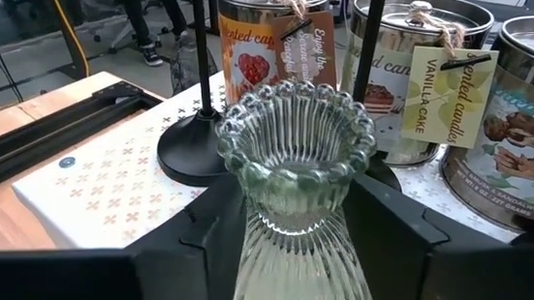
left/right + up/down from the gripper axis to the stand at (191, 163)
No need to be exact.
Move 6 cm to the left and 3 cm down.
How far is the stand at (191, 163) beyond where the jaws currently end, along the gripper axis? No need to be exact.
The stand at (191, 163): 7 cm.
